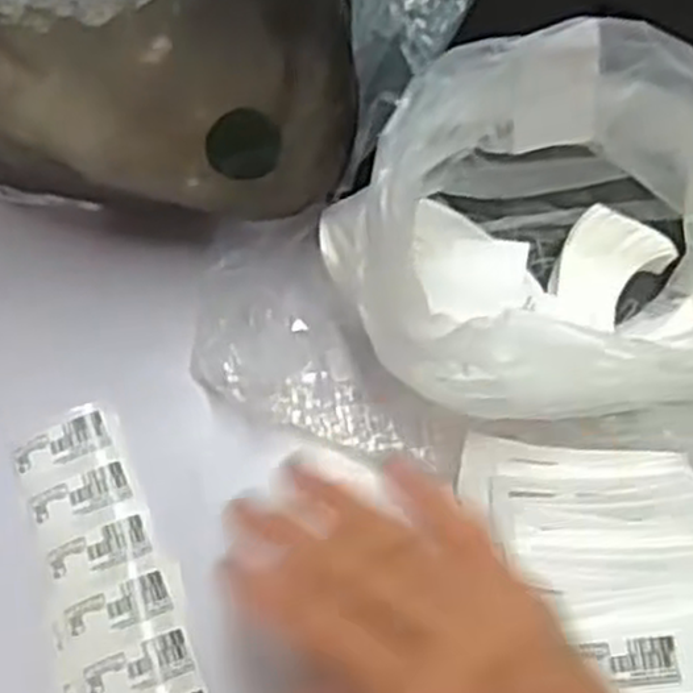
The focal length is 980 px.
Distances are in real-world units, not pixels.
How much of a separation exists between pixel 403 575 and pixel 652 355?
137 millimetres

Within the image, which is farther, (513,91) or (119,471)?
(119,471)

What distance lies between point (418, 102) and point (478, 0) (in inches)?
4.04

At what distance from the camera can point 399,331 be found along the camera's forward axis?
0.363 metres

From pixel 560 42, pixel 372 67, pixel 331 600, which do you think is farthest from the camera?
pixel 372 67

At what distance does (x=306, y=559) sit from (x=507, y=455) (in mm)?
125

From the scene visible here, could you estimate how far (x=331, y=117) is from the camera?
38.8 centimetres

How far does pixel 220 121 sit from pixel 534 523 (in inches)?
7.84

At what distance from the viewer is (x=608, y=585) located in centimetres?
39.0

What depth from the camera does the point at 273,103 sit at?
1.203 feet

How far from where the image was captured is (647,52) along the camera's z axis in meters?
0.355

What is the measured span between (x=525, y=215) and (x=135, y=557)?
8.69 inches

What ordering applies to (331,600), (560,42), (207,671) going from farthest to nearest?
(207,671), (560,42), (331,600)

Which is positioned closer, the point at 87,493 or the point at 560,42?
the point at 560,42

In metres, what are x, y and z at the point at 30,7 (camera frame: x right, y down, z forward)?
(-0.106, -0.113, 0.326)

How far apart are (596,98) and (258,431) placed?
0.190 meters

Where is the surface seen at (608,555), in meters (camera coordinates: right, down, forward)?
(0.102, 0.082, 0.391)

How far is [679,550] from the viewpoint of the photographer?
1.295ft

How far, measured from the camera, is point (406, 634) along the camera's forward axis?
0.289 metres

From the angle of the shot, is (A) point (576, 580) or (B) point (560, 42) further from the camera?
(A) point (576, 580)

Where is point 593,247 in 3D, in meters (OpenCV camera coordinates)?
(0.098, -0.039, 0.405)

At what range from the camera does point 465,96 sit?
349 millimetres

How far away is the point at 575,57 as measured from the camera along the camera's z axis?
1.155 ft
